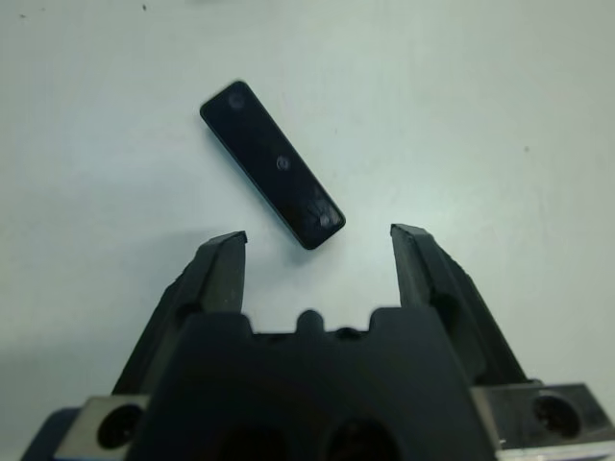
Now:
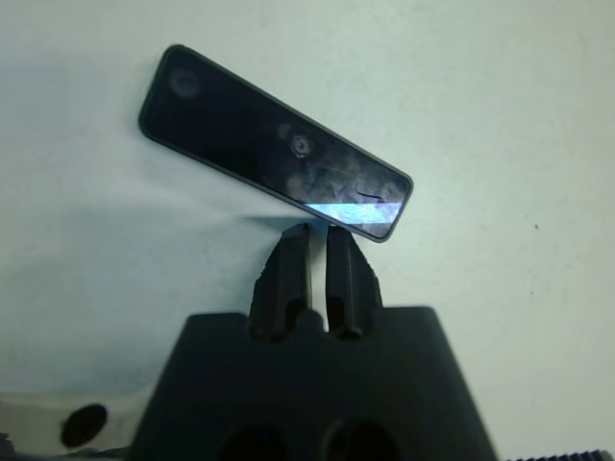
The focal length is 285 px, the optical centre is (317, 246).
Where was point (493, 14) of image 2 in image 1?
[421, 15]
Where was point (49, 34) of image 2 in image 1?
[162, 92]
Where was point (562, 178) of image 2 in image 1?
[515, 111]
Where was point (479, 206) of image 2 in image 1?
[447, 144]
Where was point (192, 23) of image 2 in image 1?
[235, 71]
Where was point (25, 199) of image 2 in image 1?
[158, 185]
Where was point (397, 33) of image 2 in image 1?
[356, 45]
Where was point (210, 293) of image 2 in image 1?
[266, 231]
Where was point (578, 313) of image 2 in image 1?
[575, 222]
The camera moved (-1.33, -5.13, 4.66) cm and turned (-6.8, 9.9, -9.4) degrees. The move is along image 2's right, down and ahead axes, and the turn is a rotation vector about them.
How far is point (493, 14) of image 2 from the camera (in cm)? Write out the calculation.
In image 1: (421, 15)
Lens distortion: small
Corrected for the turn = (421, 15) rotated by (6.8, -9.9, 9.4) degrees = (416, -12)
Shift in x = 416 - 493 = -77 px
Pixels from centre = 416 - 317 = 99 px
Depth = (focal length × move right - pixels from centre × move ahead) / shift = (285 × (-1.33) - 99 × 4.66) / (-77) = (-379.05 - 461.34) / (-77) = -840.39 / (-77) = 10.9 cm
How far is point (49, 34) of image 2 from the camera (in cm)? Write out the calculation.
In image 1: (162, 92)
Lens distortion: too large to triangulate
Depth ≈ 7.7 cm
